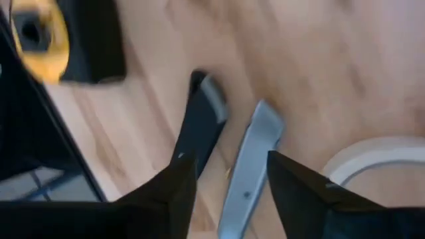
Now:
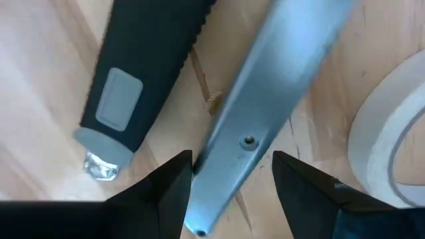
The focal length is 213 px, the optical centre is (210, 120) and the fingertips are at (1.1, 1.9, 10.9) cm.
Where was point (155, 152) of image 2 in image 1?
[202, 194]
